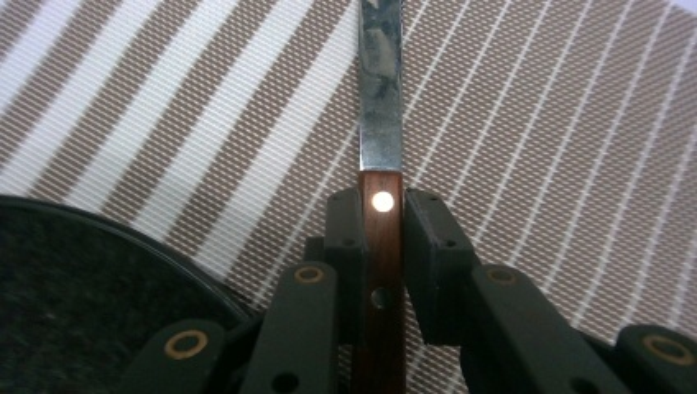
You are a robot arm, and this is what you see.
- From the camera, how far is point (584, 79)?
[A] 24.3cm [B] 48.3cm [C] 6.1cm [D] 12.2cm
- [D] 12.2cm
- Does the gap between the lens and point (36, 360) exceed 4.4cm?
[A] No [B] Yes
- [B] Yes
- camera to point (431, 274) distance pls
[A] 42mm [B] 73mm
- [B] 73mm
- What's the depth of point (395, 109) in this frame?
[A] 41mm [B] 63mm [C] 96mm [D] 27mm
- [C] 96mm
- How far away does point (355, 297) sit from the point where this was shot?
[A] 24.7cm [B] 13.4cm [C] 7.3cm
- [C] 7.3cm
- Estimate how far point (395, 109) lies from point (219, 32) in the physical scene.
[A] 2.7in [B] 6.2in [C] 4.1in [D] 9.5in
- [A] 2.7in
